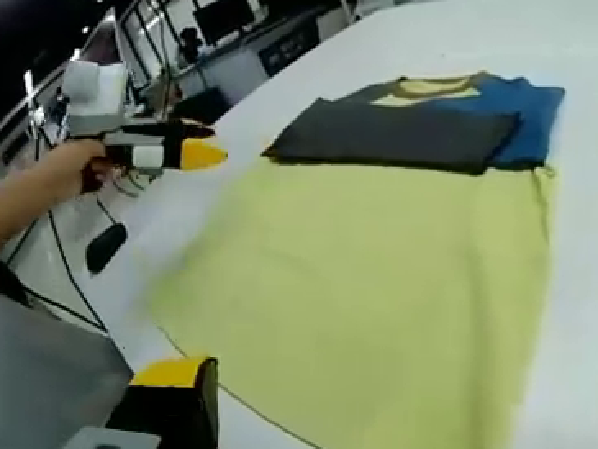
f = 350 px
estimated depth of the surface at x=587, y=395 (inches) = 4.3
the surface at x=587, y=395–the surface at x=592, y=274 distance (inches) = 3.0
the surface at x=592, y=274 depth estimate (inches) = 5.8
